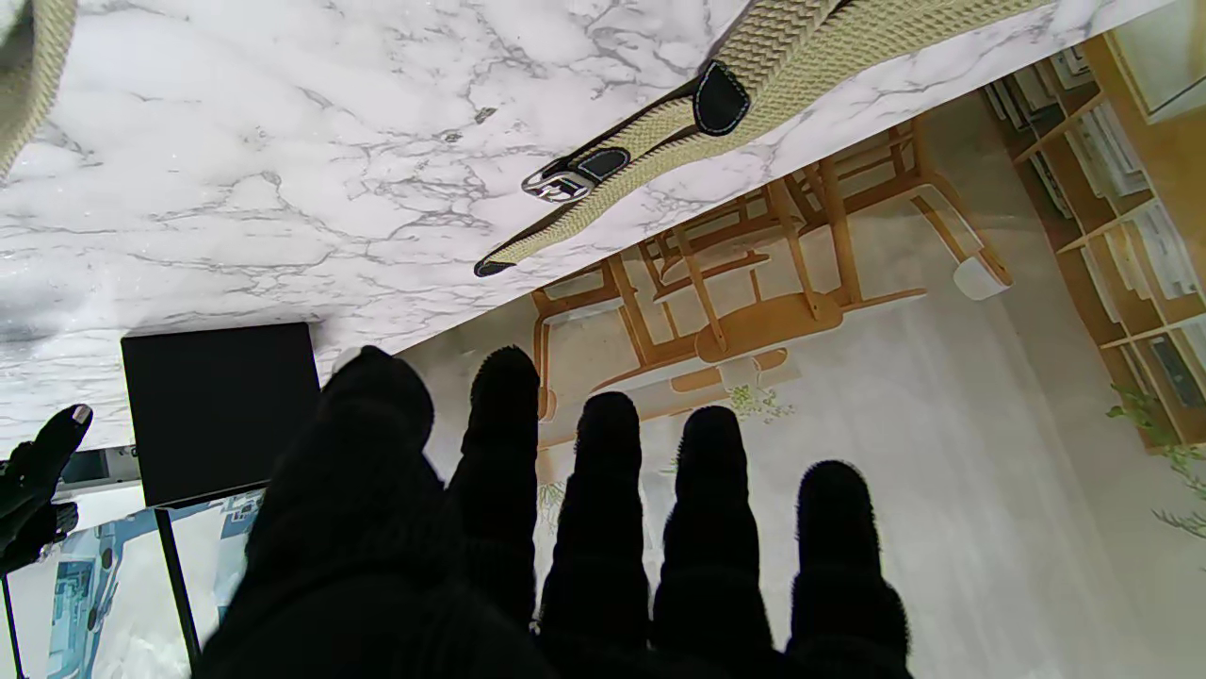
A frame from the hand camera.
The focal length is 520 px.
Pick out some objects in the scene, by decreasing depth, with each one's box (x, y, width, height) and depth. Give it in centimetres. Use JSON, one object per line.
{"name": "wooden chair", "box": [530, 262, 93, 159], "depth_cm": 76.0}
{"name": "green plant", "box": [537, 481, 29, 53], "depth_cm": 71.5}
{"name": "green plant", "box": [727, 384, 68, 39], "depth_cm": 64.2}
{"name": "wooden chair", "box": [789, 116, 224, 182], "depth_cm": 61.6}
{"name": "book", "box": [1013, 65, 43, 46], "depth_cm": 57.5}
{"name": "book", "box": [1103, 228, 48, 72], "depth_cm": 53.6}
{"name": "wooden bookshelf", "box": [984, 37, 222, 406], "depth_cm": 52.4}
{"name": "green plant", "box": [1107, 385, 99, 154], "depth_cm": 51.2}
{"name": "book", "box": [1149, 337, 57, 71], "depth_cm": 50.9}
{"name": "beige woven belt", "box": [475, 0, 578, 276], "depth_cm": 26.0}

